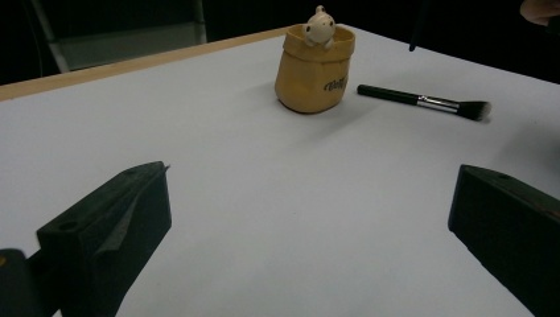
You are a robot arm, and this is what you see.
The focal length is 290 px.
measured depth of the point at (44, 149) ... 0.246 metres.
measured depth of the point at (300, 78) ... 0.298 metres.
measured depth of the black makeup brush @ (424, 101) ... 0.345 metres.
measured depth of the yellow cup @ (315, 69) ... 0.288 metres.
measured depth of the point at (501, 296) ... 0.169 metres.
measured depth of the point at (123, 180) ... 0.075 metres.
